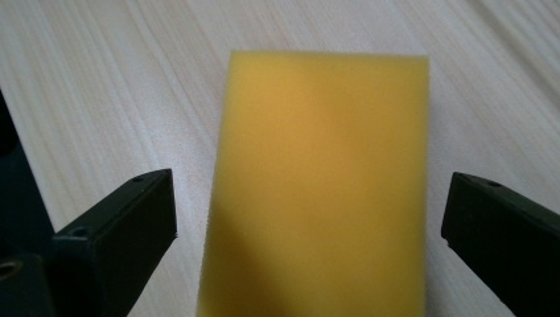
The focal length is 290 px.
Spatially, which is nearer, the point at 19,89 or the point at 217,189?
the point at 217,189

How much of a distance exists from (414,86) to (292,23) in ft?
0.229

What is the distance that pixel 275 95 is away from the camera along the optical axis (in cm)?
10.1

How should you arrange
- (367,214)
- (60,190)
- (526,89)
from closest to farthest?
1. (367,214)
2. (526,89)
3. (60,190)

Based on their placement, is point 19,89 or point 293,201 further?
point 19,89

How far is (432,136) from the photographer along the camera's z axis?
12.1cm

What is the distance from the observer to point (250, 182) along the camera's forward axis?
3.84 inches

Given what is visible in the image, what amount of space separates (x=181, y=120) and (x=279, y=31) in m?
0.064

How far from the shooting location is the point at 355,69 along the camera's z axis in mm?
99

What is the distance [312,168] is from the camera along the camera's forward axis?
0.314 feet

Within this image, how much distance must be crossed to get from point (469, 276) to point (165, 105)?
0.498ft

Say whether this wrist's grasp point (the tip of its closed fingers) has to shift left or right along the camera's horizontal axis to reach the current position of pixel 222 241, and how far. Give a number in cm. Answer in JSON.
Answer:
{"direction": "left", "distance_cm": 2.8}

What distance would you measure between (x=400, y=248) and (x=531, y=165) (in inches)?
2.91

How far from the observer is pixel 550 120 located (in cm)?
11.6

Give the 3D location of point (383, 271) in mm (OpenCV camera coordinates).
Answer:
(32, 35, 88)

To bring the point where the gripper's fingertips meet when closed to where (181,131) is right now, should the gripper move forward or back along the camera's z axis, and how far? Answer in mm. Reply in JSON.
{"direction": "forward", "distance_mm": 24}

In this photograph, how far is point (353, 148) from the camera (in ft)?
0.312

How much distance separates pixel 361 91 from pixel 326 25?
55 mm

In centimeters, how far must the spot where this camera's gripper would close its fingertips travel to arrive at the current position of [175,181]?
6.1

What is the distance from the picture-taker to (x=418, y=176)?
92mm

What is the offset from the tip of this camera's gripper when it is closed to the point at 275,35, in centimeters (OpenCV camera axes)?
(-1.1, -6.6, 2.5)

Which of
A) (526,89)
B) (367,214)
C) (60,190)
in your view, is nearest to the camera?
(367,214)

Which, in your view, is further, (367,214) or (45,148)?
(45,148)

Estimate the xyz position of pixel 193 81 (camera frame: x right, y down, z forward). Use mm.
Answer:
(-42, -38, 140)

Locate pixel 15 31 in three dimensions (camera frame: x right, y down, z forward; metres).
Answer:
(-0.146, -0.070, 0.158)

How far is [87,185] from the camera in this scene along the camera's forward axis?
0.139m

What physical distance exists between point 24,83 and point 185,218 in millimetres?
118
